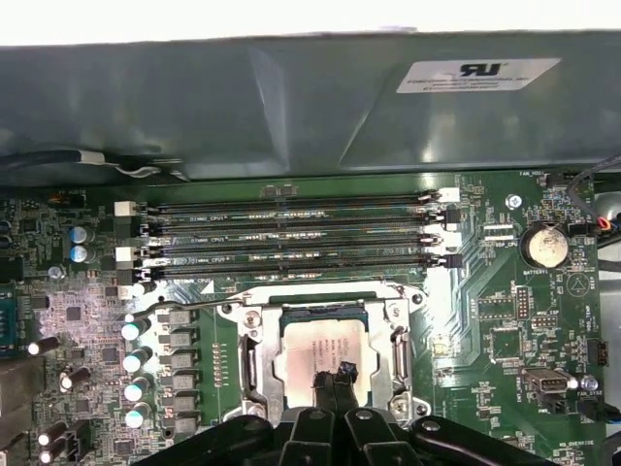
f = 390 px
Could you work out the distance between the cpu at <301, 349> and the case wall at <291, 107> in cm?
12.0 centimeters
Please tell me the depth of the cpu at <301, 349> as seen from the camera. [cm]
18.4 centimeters
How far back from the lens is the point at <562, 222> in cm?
19.7 centimeters
